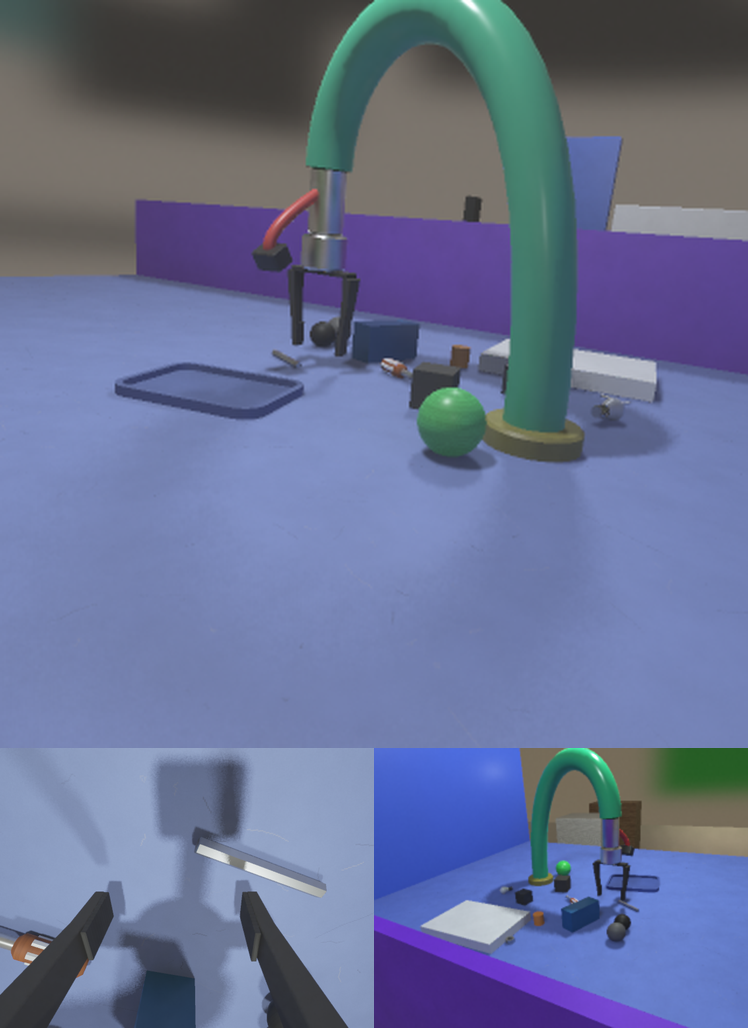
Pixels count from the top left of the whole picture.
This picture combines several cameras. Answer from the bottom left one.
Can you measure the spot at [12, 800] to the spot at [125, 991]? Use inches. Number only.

6.0

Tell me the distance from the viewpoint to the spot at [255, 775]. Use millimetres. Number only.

116

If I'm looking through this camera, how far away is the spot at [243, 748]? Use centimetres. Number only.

11.1

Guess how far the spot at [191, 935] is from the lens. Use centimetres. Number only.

16.8

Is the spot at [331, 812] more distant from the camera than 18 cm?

no

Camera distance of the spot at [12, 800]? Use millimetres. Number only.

124

